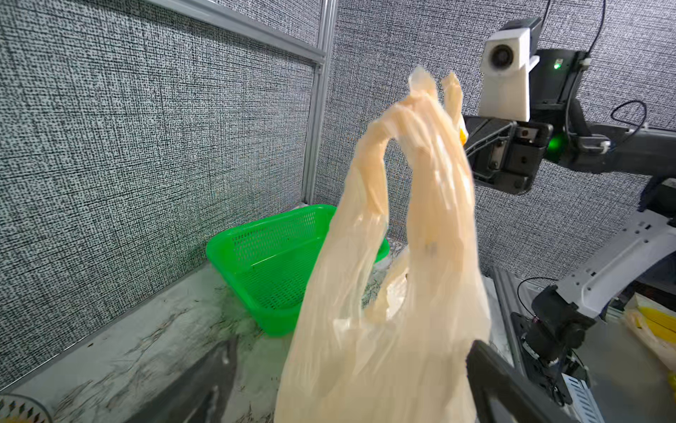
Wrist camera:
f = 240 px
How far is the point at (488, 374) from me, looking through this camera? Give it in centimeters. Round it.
8cm

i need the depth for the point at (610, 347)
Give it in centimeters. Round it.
57cm

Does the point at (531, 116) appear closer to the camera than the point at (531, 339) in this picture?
yep

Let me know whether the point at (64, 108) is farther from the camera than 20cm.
yep

